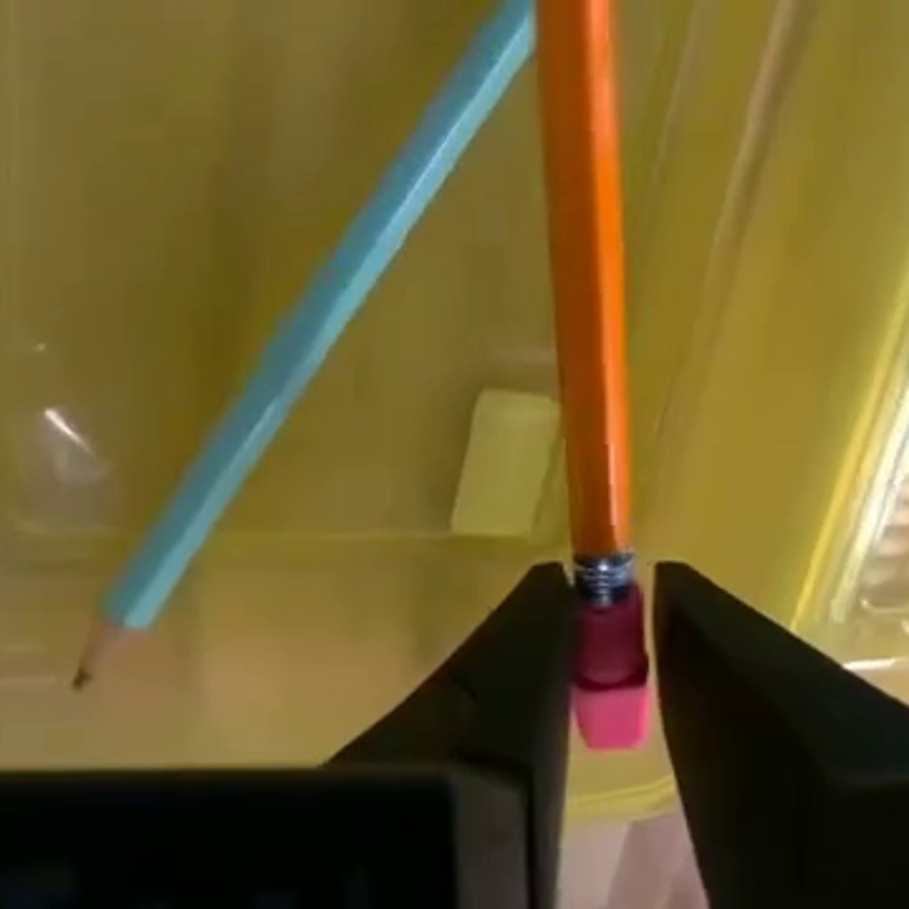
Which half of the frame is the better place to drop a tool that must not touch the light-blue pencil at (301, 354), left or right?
Right
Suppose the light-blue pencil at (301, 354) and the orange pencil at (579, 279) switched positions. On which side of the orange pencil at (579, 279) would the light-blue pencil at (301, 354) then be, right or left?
Right
